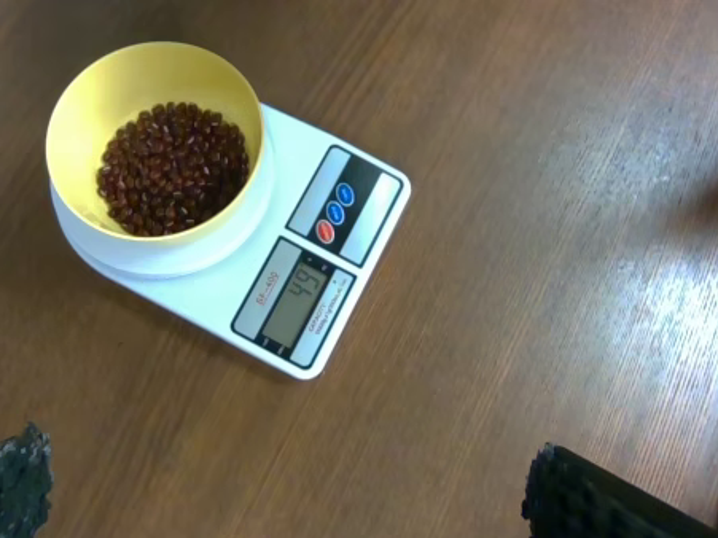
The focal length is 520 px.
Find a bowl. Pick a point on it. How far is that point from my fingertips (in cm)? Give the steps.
Where the fingertips would meet: at (292, 470), depth: about 9.5 cm
Bowl: at (159, 72), depth: about 31.0 cm
Ahead = object depth - fingertip depth = 31.0 - 9.5 = 21.5 cm
Right of the fingertips: about -8.2 cm
Down from the fingertips: about -16.3 cm
Straight-line distance = sqrt(ahead^2 + right^2 + down^2) = sqrt(21.5^2 + (-8.2)^2 + (-16.3)^2) = 28.2 cm
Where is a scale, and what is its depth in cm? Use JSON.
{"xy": [273, 292], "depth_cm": 32.3}
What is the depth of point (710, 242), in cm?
34.7
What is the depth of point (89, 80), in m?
0.292
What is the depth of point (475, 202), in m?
0.358
